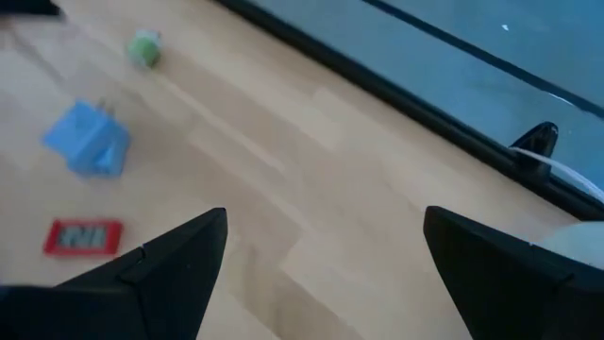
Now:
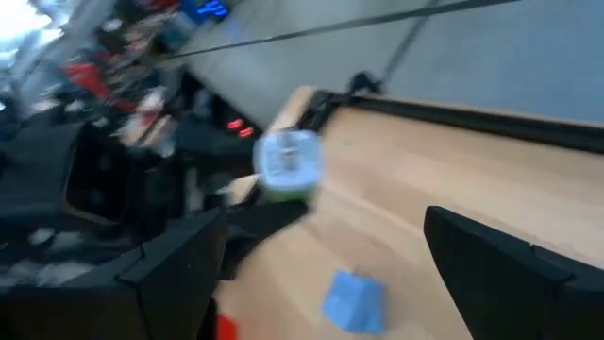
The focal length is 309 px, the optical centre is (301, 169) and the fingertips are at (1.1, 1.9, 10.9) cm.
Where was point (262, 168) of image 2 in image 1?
out of view
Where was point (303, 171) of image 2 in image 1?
out of view
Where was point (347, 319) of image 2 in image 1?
[77, 152]
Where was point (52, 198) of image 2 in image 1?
out of view
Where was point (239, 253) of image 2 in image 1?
out of view
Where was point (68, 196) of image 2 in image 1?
out of view
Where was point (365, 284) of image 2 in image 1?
[106, 119]
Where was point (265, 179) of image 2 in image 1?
out of view
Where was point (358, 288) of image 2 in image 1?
[96, 121]
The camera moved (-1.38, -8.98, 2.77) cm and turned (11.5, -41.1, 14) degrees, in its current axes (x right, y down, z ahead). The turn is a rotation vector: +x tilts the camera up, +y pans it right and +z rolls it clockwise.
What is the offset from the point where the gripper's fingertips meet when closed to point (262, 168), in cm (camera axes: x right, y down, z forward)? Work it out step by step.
Same point in image 1: out of view, so can't triangulate
Depth ~ 14.9 cm
Right of the camera = (x - centre x) * depth / focal length = (262 - 301) * 14.9 / 309 = -1.9 cm
Down from the camera = (y - centre y) * depth / focal length = (168 - 169) * 14.9 / 309 = 0.0 cm
Offset = (right, down, depth) - fingertips = (-1.9, 0.0, 14.9) - (1.1, 1.9, 10.9) = (-3.0, -1.9, 4.0) cm
Is that point where the fingertips would close? no
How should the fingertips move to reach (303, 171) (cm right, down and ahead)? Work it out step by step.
Same point in image 1: out of view, so can't triangulate
Depth ~ 14.6 cm
Right of the camera = (x - centre x) * depth / focal length = (303 - 301) * 14.6 / 309 = 0.1 cm
Down from the camera = (y - centre y) * depth / focal length = (171 - 169) * 14.6 / 309 = 0.1 cm
Offset = (right, down, depth) - fingertips = (0.1, 0.1, 14.6) - (1.1, 1.9, 10.9) = (-1.0, -1.8, 3.7) cm
Is that point where the fingertips would close? no
